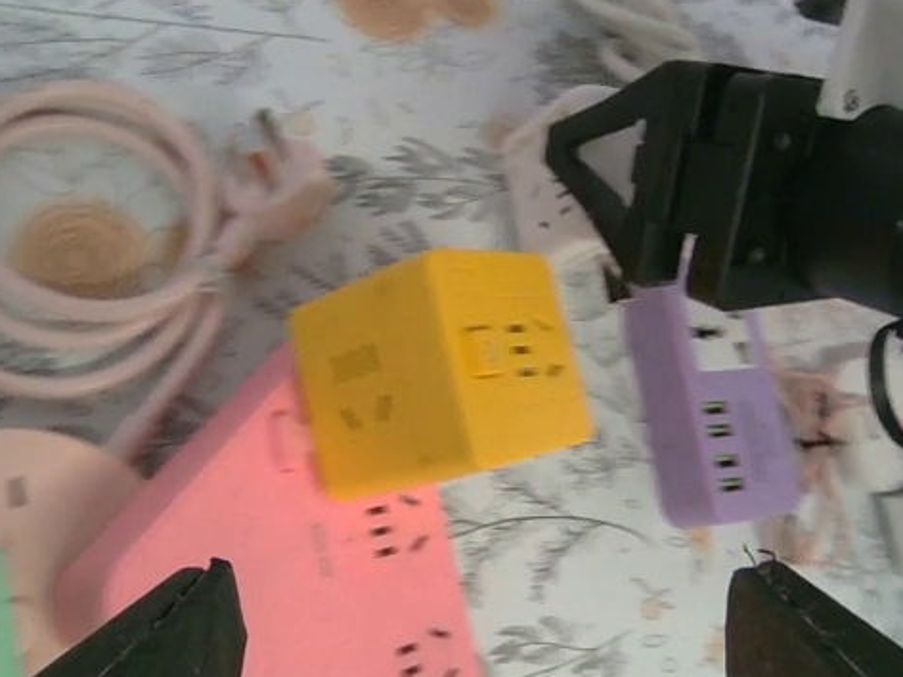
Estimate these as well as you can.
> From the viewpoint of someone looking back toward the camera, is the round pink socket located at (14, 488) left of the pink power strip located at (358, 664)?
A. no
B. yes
A
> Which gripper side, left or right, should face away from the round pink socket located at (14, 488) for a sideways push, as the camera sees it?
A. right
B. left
A
